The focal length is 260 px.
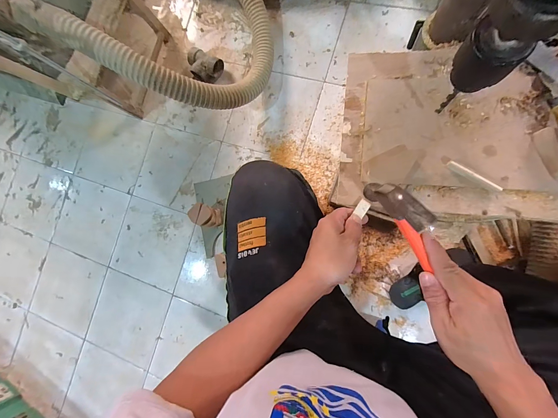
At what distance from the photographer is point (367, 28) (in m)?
0.915

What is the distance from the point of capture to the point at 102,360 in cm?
104.2

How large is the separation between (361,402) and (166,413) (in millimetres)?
207

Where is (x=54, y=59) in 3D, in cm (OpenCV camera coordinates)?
(-63.1, -42.1, 74.3)

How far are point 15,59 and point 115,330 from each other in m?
0.915

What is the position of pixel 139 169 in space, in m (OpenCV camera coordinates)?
(-0.543, -0.155, 1.034)

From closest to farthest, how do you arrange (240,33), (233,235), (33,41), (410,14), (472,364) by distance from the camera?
(472,364) → (233,235) → (33,41) → (410,14) → (240,33)

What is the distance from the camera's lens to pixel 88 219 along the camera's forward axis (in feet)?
3.422

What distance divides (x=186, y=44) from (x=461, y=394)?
128.2 centimetres

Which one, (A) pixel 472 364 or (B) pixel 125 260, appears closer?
(A) pixel 472 364

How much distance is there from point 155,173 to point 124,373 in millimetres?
784

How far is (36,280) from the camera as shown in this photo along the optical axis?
1.094 m

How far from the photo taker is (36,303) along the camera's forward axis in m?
1.094

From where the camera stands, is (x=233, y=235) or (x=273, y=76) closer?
(x=233, y=235)

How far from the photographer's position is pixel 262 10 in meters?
0.913

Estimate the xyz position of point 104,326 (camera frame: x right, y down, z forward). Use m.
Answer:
(-0.681, 0.459, 1.033)

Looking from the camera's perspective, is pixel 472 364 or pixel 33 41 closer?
pixel 472 364

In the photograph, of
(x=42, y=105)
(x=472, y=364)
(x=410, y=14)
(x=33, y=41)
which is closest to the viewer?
(x=472, y=364)

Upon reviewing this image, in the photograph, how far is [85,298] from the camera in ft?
3.438

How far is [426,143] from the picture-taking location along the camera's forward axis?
0.392m

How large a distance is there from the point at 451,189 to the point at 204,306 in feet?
2.850

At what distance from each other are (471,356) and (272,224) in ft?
0.895

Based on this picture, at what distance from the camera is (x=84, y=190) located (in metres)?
1.071
